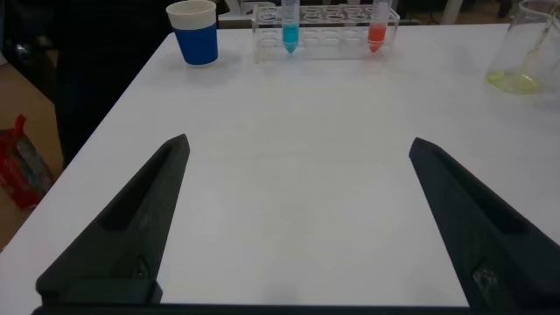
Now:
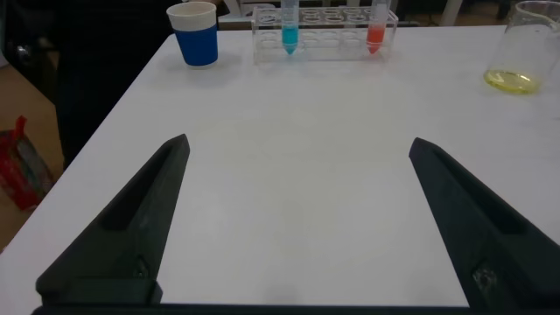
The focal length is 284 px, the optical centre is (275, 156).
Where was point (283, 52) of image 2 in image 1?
[284, 51]
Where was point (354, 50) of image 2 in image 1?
[355, 48]
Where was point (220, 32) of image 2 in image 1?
[220, 31]
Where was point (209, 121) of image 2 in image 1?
[209, 120]
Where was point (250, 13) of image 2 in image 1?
[250, 11]
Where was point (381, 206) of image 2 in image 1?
[382, 206]
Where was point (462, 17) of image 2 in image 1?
[463, 14]
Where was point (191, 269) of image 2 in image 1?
[190, 270]
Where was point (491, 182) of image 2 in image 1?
[493, 182]
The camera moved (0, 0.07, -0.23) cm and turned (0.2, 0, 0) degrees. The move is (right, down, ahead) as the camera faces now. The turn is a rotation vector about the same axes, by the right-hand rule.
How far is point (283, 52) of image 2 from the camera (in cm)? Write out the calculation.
In image 1: (284, 51)
Lens distortion: small
Corrected for the turn = (284, 51) rotated by (-0.2, 0, 0) degrees = (284, 52)
Parallax in x = 284 - 283 = 1 px, too small to triangulate
Depth ~ 52.4 cm
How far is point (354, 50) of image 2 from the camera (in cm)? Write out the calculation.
In image 1: (355, 48)
Lens distortion: small
Corrected for the turn = (355, 48) rotated by (-0.2, 0, 0) degrees = (355, 49)
Parallax in x = 355 - 354 = 1 px, too small to triangulate
Depth ~ 50.8 cm
